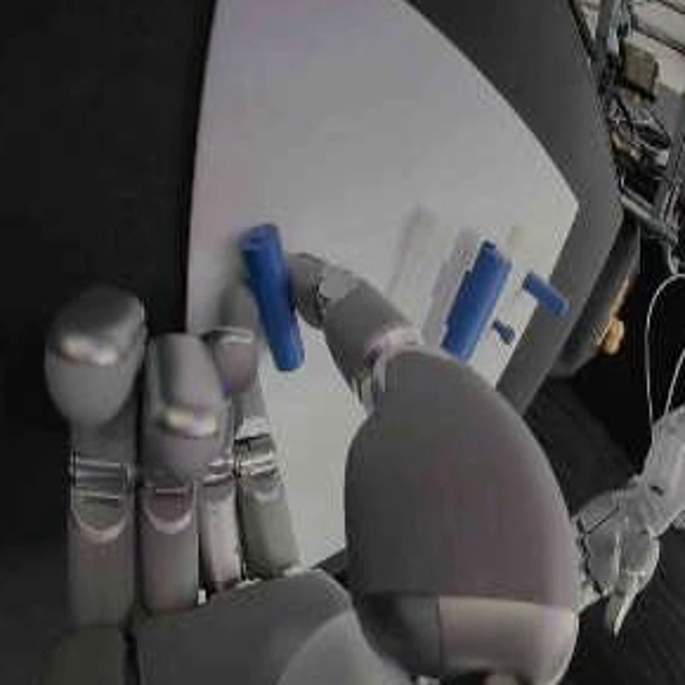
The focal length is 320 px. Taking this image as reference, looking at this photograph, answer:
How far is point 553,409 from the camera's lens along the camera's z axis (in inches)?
77.10

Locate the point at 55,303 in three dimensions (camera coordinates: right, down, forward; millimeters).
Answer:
(-97, -14, 79)

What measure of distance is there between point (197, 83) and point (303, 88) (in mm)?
35

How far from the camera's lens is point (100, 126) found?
0.223 feet

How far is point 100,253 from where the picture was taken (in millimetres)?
84

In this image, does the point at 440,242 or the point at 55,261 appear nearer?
the point at 55,261

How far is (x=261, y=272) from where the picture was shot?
108 millimetres

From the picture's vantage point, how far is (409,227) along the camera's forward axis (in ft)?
0.512

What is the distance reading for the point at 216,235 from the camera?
0.336ft

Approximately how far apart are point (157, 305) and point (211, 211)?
0.116 ft

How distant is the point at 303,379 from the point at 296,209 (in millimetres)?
73

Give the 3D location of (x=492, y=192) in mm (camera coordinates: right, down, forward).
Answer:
(95, -76, 183)

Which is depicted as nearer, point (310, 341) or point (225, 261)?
point (225, 261)

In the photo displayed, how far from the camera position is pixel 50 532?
0.354ft

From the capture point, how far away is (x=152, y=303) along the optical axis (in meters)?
0.103

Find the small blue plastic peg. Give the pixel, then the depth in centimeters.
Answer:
[272,294], 11.3 centimeters

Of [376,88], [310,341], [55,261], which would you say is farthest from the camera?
[310,341]

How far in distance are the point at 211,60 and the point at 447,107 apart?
0.107 metres
